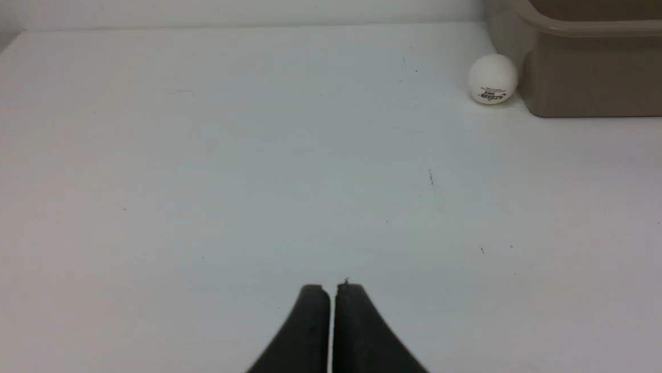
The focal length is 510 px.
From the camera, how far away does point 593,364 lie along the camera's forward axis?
0.256 metres

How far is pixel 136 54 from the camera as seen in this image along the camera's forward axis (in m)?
0.498

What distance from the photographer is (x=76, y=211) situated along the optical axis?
331mm

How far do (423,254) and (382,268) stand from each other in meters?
0.027

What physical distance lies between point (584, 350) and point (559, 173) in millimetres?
144

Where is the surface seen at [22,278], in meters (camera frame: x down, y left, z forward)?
(0.052, 0.175, 0.288)

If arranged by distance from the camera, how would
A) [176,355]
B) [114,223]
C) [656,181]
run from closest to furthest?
[176,355] < [114,223] < [656,181]

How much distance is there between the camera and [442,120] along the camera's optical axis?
416 mm

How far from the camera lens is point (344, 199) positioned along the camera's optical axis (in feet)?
1.127

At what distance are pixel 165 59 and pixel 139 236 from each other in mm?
237

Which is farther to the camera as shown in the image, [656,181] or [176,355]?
[656,181]

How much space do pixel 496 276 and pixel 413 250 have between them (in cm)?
5.0

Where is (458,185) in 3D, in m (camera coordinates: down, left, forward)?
(-0.001, -0.088, 0.356)

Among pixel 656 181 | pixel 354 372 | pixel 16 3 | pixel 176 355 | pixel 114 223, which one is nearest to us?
pixel 354 372

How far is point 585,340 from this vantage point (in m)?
0.266

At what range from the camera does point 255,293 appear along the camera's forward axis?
28.3 centimetres

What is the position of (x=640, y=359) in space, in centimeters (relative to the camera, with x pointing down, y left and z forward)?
(8.6, -15.5, 25.8)

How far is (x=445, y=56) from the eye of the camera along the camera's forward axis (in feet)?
1.642

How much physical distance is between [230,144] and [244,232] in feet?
0.310

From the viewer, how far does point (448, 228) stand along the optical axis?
1.065 feet

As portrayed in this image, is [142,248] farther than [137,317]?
Yes

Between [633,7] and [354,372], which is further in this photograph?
[633,7]

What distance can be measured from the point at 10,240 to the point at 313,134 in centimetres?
21.6
